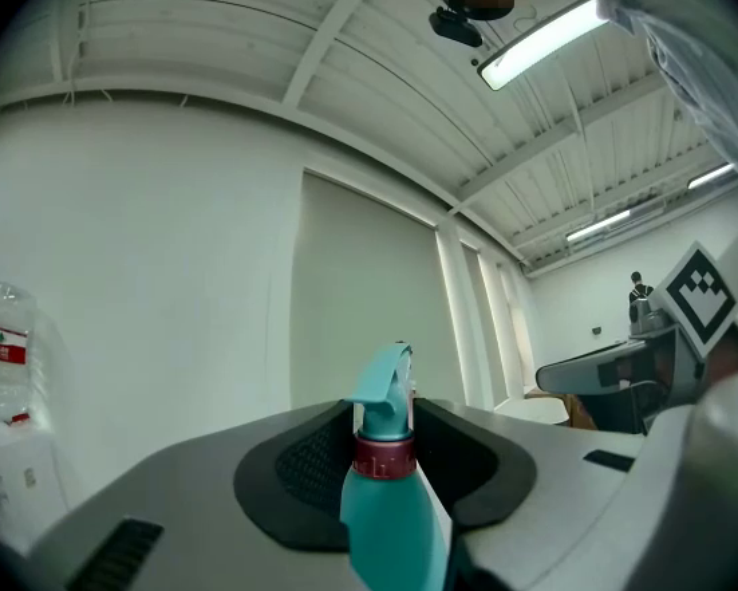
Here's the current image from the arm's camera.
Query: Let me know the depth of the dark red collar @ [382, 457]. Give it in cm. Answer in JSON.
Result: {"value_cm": 8.5}
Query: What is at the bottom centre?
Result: A teal bottle with a dark red collar
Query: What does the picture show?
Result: A wide-angle view of a white room with a teal bottle held between dark gripper fingers in the foreground, tall covered windows behind, and a black-and-white marker on the right.
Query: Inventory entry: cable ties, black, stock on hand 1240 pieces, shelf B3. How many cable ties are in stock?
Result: There are 1240 pieces in stock.
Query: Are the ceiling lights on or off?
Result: The ceiling lights are on.
